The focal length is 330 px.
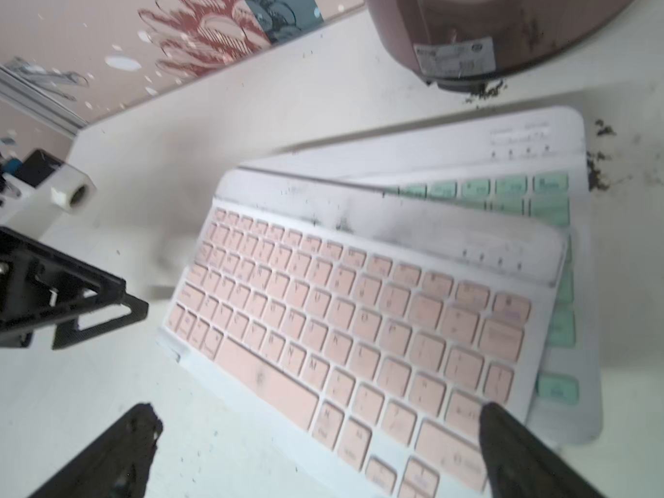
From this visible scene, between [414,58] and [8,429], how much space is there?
63.1 centimetres

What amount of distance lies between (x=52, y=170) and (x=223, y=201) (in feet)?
0.459

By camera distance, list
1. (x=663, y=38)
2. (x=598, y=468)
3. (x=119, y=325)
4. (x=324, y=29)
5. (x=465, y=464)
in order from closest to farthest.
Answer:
(x=465, y=464) < (x=598, y=468) < (x=663, y=38) < (x=119, y=325) < (x=324, y=29)

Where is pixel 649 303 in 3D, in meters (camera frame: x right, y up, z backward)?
(0.162, -0.025, -0.178)

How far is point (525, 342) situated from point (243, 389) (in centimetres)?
15.7

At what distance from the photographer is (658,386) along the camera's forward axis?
0.551ft

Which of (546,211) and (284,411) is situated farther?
(284,411)

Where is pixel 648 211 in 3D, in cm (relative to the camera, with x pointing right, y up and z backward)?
(17.4, 2.0, -18.9)

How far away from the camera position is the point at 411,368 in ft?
0.547

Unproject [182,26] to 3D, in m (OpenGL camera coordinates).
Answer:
(-0.220, 0.303, -0.454)

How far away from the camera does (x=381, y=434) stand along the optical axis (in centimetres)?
16.4

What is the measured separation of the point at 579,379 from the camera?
14.3cm

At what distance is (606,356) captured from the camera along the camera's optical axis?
0.589 ft

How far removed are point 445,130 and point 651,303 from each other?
0.134 meters

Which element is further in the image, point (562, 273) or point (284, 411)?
point (284, 411)

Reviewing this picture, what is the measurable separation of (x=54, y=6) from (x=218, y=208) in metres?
0.472

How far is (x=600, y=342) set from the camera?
18.2 cm

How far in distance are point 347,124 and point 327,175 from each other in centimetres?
9.9

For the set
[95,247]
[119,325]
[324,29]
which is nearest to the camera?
[119,325]

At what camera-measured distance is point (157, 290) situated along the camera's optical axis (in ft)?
1.194

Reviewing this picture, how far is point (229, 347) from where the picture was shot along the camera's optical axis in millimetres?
221

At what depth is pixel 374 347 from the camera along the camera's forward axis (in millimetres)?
178

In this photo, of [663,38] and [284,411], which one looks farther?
[663,38]
